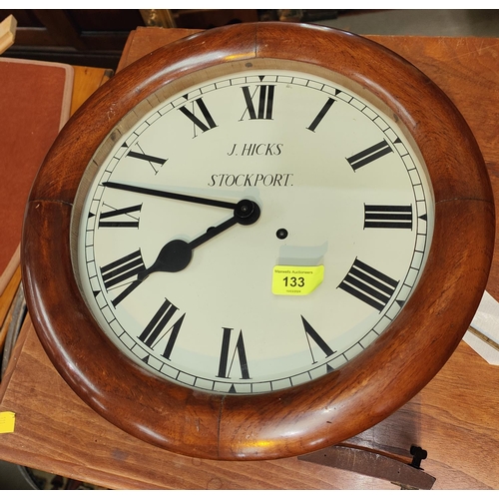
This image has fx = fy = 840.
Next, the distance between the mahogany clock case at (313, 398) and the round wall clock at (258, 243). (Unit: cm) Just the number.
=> 14.6
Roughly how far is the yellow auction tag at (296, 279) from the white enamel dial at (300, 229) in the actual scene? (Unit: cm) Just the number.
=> 4.9
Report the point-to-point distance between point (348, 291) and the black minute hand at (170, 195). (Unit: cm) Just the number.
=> 17.9
